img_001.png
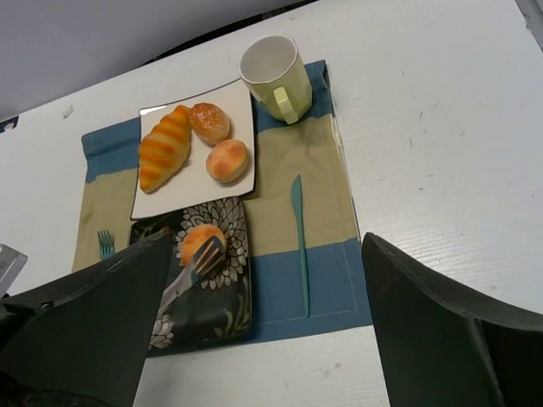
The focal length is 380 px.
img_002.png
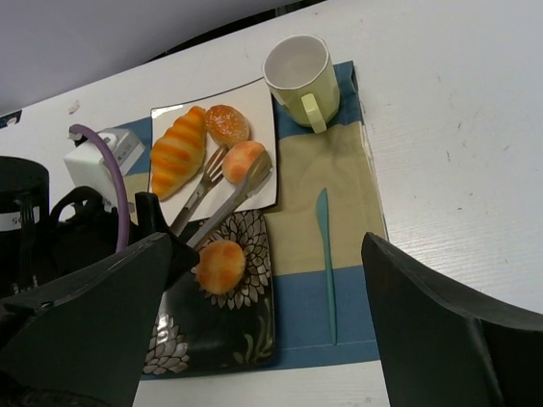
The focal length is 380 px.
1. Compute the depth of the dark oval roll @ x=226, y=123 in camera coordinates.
53.1 cm
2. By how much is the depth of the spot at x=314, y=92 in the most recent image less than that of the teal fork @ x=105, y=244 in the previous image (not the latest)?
17.2 cm
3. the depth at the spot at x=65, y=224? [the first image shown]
67.6 cm
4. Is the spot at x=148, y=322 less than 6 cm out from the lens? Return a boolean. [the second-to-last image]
False
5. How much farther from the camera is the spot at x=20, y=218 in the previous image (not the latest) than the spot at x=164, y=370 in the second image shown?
26.9 cm
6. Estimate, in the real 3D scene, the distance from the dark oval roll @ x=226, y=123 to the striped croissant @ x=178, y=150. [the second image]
8.1 cm
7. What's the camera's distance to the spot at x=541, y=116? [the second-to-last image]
44.5 cm
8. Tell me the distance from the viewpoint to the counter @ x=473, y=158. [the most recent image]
44.1 cm
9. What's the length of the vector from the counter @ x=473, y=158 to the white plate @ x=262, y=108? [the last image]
29.6 cm
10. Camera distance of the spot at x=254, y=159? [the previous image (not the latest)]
55.6 cm
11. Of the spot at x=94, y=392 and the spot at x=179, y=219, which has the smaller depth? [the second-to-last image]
The spot at x=94, y=392
